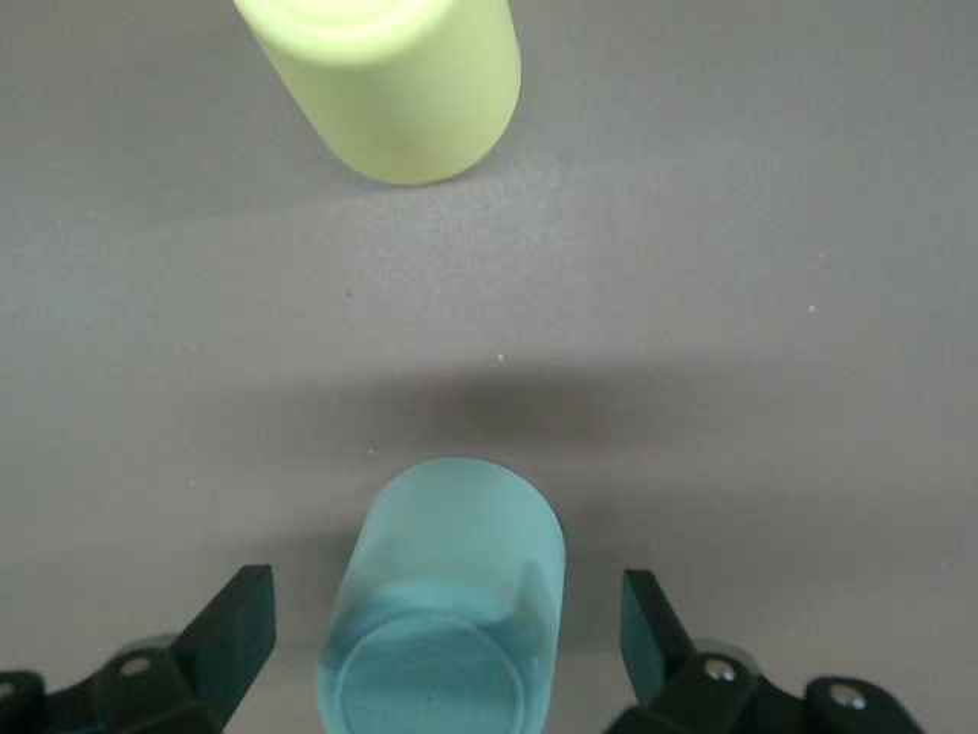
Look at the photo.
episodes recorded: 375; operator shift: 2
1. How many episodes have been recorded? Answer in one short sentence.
375 episodes have been recorded.
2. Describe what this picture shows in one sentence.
A yellow-green cup and a light blue cup stand upside down on a plain grey surface, with two black gripper fingers at the bottom of the view.
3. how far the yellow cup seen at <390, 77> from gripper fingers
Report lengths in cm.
13.0 cm.
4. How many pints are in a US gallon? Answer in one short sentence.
There are 8 pints in a US gallon.
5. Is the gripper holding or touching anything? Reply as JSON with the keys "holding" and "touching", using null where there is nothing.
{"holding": null, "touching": null}
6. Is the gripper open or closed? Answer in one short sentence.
The gripper is open.
